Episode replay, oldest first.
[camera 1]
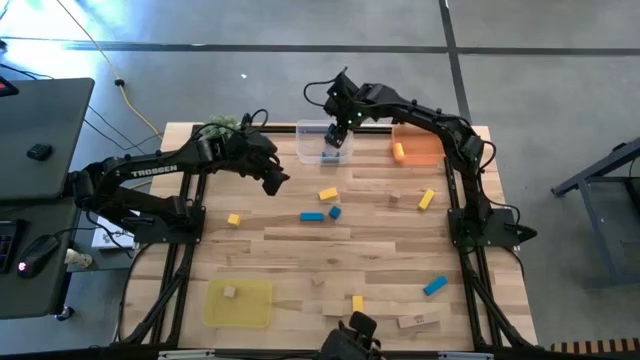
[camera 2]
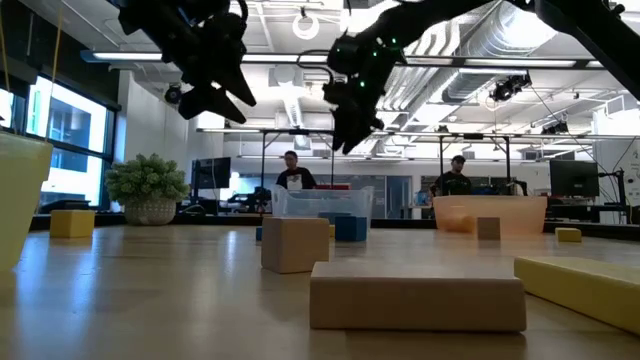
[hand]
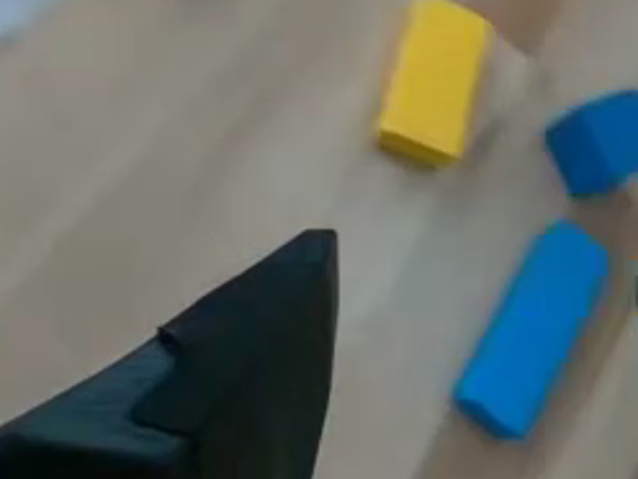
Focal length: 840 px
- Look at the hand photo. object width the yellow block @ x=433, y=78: 0.034 m.
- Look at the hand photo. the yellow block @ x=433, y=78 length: 0.065 m.
